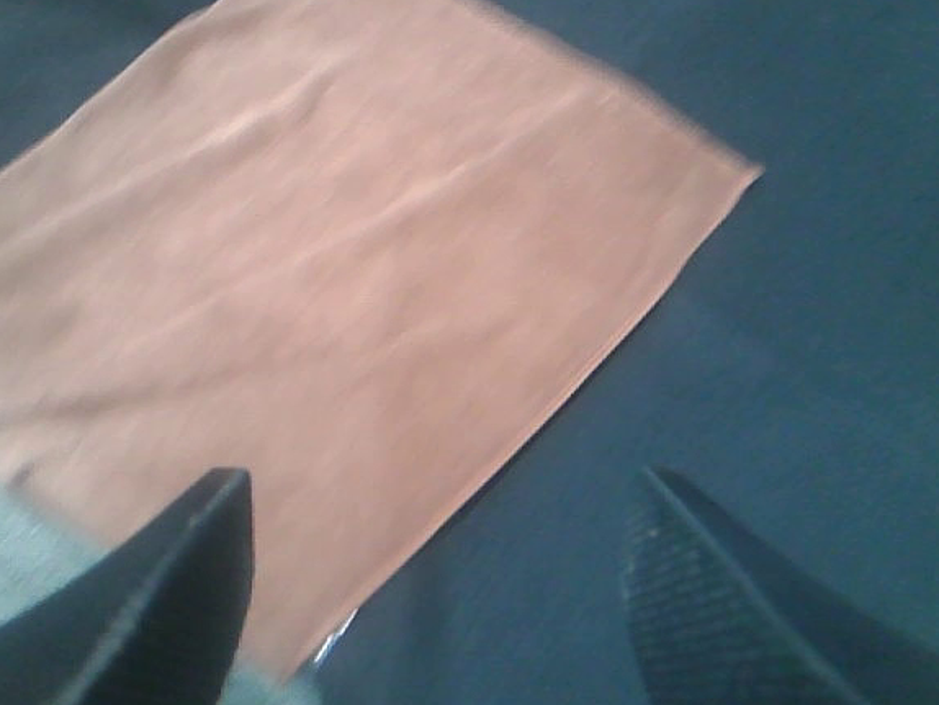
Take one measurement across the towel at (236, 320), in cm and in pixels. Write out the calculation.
Real size ≈ 32.9 cm
Opposite edges: (55, 515), (516, 21)
Apparent size = √((516 − 55)² + (515 − 21)²) = 676 px
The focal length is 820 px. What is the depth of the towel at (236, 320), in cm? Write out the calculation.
Distance from the camera = focal length × real size ÷ apparent size = 820 × 32.9 ÷ 676 = 39.9 cm
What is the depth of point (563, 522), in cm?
34.1
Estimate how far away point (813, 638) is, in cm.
7.6
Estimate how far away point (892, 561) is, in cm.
33.9
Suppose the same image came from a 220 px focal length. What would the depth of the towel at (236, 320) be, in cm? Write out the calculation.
Distance from the camera = focal length × real size ÷ apparent size = 220 × 32.9 ÷ 676 = 10.7 cm
